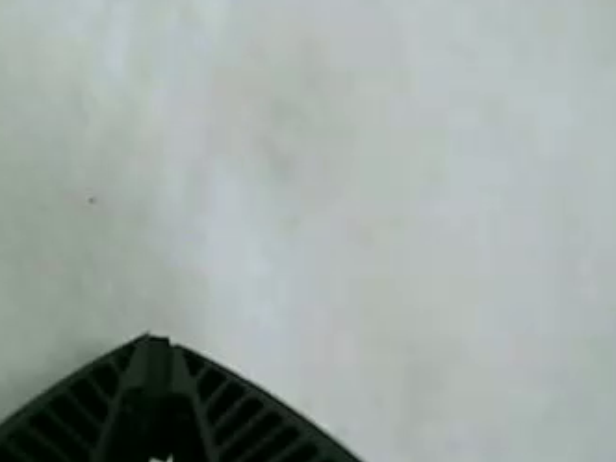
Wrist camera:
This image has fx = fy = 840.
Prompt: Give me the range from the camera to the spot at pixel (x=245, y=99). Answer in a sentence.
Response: Measured from the camera, the spot at pixel (x=245, y=99) is 13.1 cm away.

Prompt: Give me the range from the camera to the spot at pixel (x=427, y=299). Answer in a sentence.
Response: Measured from the camera, the spot at pixel (x=427, y=299) is 13.3 cm away.

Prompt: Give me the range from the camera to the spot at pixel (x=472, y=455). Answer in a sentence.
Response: Measured from the camera, the spot at pixel (x=472, y=455) is 13.4 cm away.

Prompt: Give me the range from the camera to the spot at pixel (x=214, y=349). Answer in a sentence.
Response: Measured from the camera, the spot at pixel (x=214, y=349) is 13.3 cm away.

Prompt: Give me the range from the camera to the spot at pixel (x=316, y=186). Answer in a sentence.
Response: Measured from the camera, the spot at pixel (x=316, y=186) is 13.2 cm away.

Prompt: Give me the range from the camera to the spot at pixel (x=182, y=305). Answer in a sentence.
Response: Measured from the camera, the spot at pixel (x=182, y=305) is 13.2 cm away.

